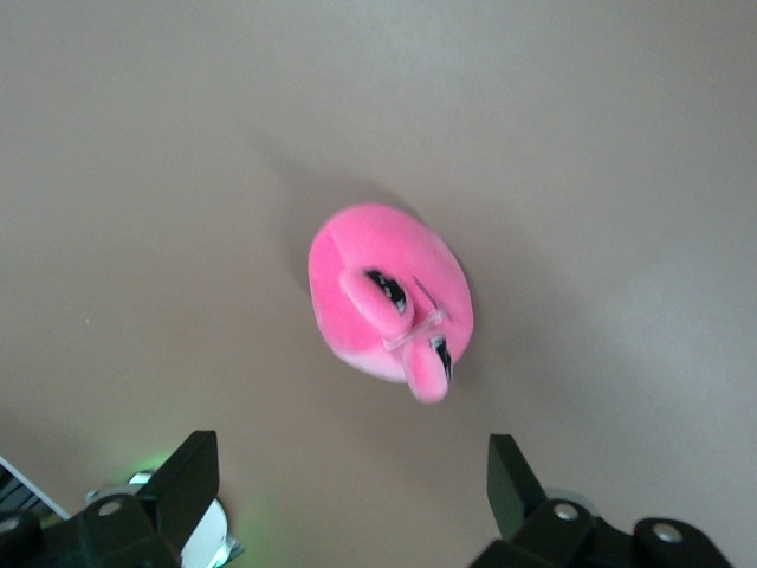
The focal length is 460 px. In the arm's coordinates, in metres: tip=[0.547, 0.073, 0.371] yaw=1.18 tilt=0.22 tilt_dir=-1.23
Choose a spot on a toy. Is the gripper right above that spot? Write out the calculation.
Toy: at (388, 294)
Spot straight below the gripper: (409, 314)
Error right in the picture ≈ -0.015 m
Error up in the picture ≈ 0.015 m
Picture right, in the arm's axes = (cos(yaw), sin(yaw)) = (cos(1.18), sin(1.18)) = (0.381, 0.925)
Picture up, in the arm's axes = (-sin(yaw), cos(yaw)) = (-0.925, 0.381)
Move = error right × picture right + error up × picture up = -0.015 × (0.381, 0.925) + 0.015 × (-0.925, 0.381) = (-0.020, -0.008) m
Goal = tip + move = (0.547, 0.073) + (-0.020, -0.008) = (0.527, 0.065) m
Distance to move = √((-0.020)² + (-0.008)²) = 0.022 m
Lined up (within 0.02 m)? 0.022 ≥ 0.02, so no
